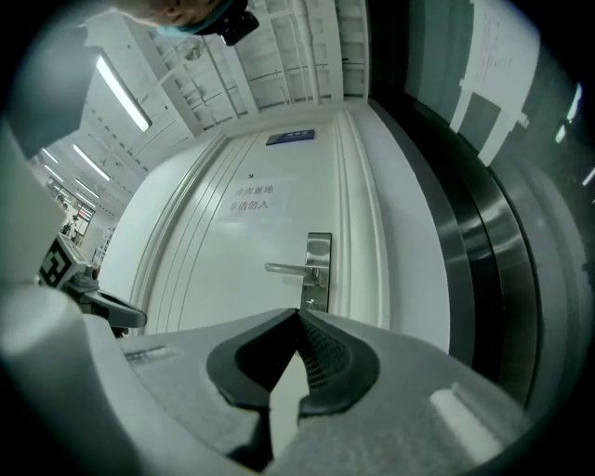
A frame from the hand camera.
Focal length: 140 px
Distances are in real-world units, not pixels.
Prompt: Calculate the distance from the spot at pixel (x=396, y=235) to the spot at pixel (x=331, y=152). Tell me briefly.
Response: 466 mm

Prompt: How much distance separates the camera from the spot at pixel (x=310, y=132)? Tell me briefly.
Response: Estimated at 700 mm.

Prompt: Work out how far the spot at pixel (x=259, y=191) is from the camera's viewpoint. Tell me briefly.
Response: The depth is 548 mm.

